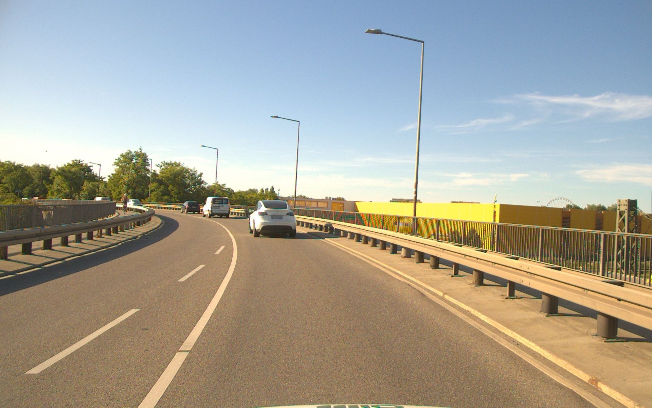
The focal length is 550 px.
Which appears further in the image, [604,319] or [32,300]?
[32,300]

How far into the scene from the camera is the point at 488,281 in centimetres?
1013

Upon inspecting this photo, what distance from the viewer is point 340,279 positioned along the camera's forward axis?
11.1 m

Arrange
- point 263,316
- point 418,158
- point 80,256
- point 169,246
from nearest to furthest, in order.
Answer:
point 263,316 < point 80,256 < point 169,246 < point 418,158

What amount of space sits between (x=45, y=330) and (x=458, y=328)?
16.2 feet

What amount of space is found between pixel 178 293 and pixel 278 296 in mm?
1684

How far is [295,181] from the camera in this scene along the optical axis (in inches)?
1940

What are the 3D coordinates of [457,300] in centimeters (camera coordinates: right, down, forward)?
(198, 149, 861)

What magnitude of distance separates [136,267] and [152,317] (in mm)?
6057

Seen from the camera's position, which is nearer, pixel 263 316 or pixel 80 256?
pixel 263 316

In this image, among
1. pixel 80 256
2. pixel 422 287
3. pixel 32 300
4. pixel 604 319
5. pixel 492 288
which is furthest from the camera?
pixel 80 256

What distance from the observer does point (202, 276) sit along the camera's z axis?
37.2 feet

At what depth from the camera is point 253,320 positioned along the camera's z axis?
711 cm

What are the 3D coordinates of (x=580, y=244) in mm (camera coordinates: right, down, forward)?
(5285, 887, 11610)

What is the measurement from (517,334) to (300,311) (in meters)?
2.86

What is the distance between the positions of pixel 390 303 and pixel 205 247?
11653 millimetres

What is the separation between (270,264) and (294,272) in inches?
64.6

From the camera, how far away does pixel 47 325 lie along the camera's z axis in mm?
6722

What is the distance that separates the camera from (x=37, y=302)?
26.9 ft

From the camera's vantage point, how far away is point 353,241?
69.1ft

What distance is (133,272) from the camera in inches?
468

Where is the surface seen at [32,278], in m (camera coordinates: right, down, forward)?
(-5.90, 1.46, 10.81)
